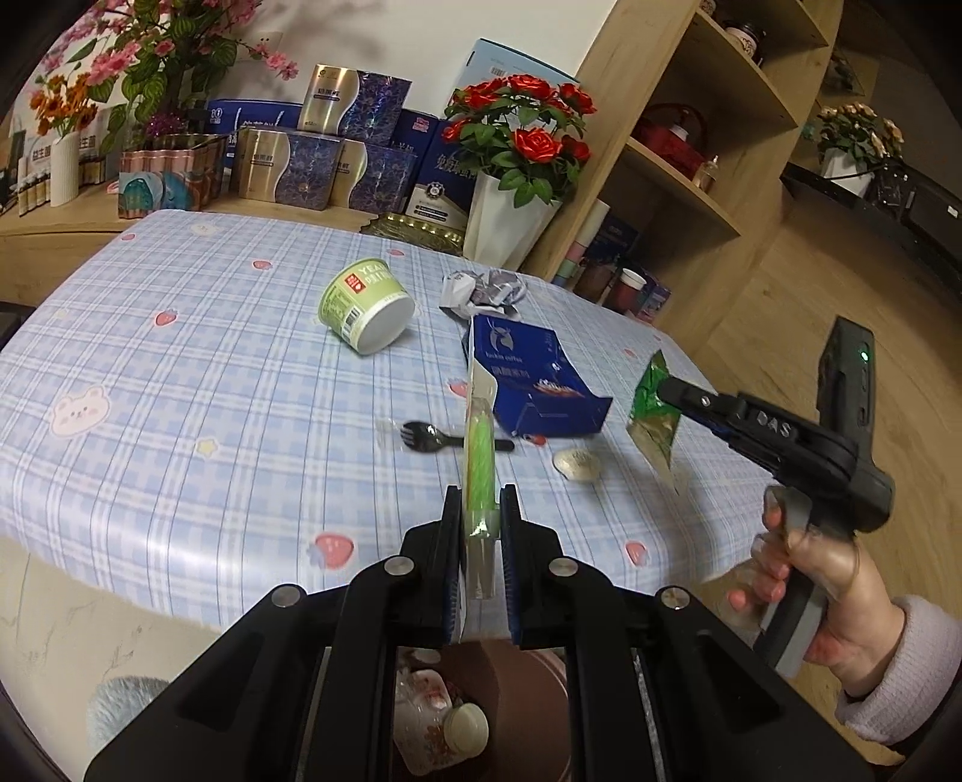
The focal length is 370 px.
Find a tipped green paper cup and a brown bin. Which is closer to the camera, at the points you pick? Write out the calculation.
Tipped green paper cup: pixel (367, 304), depth ≈ 30.2 cm
Brown bin: pixel (530, 680), depth ≈ 35.6 cm
Comparison: 30.2 < 35.6
Answer: tipped green paper cup
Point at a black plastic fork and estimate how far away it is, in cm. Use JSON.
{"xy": [433, 438], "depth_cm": 30.1}
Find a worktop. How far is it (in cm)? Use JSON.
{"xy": [181, 385], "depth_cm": 23.1}
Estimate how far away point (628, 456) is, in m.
0.401
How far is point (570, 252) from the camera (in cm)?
72.2
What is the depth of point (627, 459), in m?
0.396
